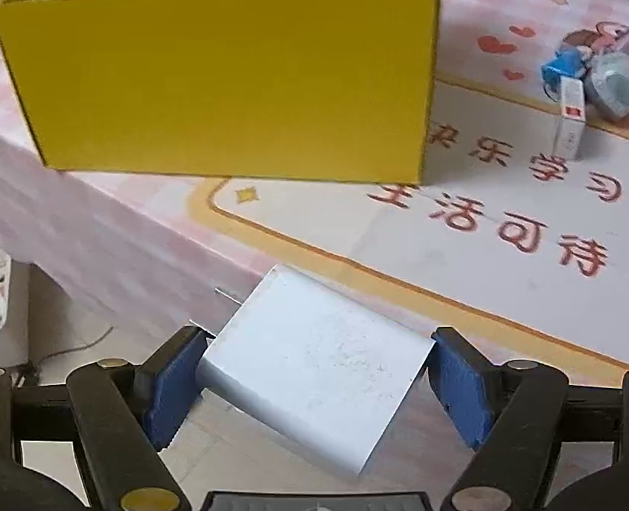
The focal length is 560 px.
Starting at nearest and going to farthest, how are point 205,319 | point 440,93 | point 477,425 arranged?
point 477,425, point 205,319, point 440,93

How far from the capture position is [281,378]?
0.128m

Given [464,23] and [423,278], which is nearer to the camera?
[423,278]

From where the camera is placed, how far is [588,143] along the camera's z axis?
0.344m

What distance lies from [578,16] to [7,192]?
0.573m

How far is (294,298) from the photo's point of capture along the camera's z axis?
14.0 centimetres

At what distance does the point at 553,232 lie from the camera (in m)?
0.290

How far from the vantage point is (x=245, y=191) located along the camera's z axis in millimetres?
321

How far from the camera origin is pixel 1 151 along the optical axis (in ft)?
1.293

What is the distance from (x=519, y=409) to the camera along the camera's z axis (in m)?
0.081

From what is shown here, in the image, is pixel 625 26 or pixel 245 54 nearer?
pixel 245 54

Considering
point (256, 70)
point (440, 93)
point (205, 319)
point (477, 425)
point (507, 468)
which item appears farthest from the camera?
point (440, 93)

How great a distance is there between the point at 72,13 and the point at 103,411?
0.248 meters

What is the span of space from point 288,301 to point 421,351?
0.035 m

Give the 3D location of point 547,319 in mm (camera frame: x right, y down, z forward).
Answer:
(111, 32, 252)

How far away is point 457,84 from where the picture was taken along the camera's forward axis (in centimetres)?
39.5

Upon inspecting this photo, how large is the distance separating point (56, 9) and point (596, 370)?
0.321m

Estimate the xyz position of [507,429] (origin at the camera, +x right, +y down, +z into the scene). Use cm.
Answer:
(2.8, 2.5, 7.6)

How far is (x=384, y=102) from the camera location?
278mm

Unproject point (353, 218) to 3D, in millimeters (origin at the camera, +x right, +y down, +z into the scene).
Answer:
(21, -20, 303)

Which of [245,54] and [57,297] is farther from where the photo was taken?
[57,297]

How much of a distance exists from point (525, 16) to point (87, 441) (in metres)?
0.541

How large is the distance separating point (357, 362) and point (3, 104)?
415 mm
